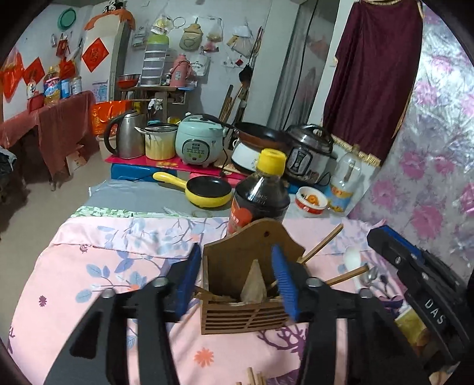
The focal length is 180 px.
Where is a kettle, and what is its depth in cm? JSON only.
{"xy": [130, 142], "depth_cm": 70.8}
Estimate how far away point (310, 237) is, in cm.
49.8
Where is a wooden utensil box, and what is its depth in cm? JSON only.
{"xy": [227, 258], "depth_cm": 22.8}
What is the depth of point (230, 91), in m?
1.911
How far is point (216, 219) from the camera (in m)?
0.483
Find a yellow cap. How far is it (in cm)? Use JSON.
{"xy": [272, 160], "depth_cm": 20.8}
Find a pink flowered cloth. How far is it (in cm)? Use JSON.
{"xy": [92, 254], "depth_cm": 29.6}
